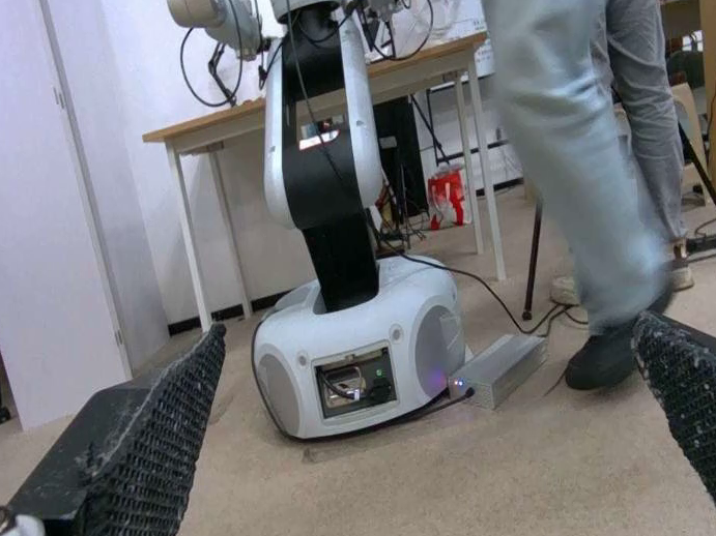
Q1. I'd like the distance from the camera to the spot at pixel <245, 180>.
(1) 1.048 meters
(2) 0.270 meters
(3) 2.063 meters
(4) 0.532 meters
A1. 3

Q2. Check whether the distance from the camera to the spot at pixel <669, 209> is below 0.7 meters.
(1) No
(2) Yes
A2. 1

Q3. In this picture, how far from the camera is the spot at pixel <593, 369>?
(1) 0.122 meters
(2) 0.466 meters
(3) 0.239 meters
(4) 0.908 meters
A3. 4

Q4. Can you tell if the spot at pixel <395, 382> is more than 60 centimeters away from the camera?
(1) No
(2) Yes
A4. 2

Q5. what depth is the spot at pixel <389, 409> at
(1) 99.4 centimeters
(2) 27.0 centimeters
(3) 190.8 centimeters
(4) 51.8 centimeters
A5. 1

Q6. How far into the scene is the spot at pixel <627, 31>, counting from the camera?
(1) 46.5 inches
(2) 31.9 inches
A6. 1

